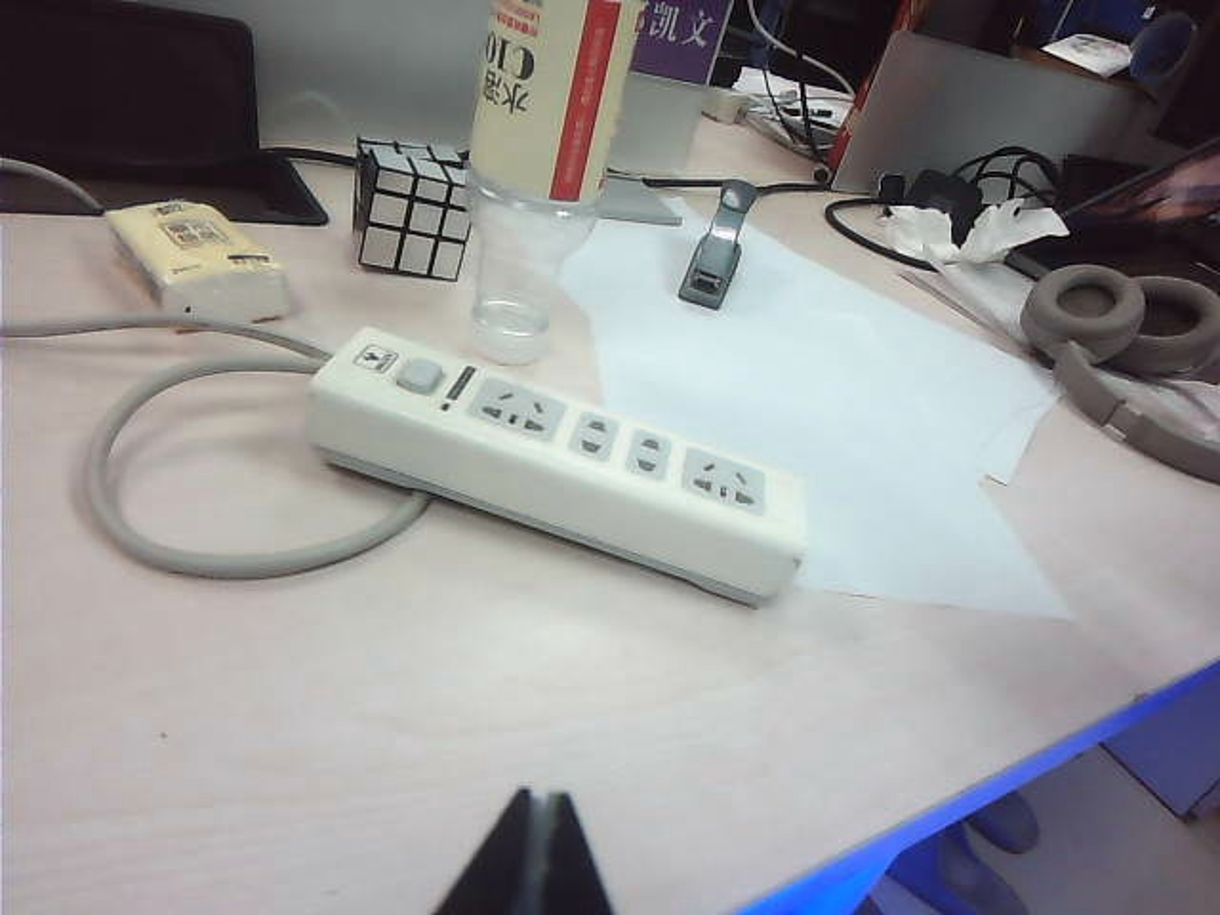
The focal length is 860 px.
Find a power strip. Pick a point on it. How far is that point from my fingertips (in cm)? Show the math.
Where the fingertips would meet: at (541, 806), depth ≈ 9.5 cm
Power strip: at (551, 454), depth ≈ 32.3 cm
Forward = object depth - fingertip depth = 32.3 - 9.5 = 22.8 cm
Right of the fingertips ≈ -1.9 cm
Down from the fingertips ≈ -4.0 cm
Distance = sqrt(forward^2 + right^2 + down^2) = sqrt(22.8^2 + (-1.9)^2 + (-4.0)^2) = 23.2 cm
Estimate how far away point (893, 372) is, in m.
0.575
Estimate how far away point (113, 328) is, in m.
0.365
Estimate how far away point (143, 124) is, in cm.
53.7
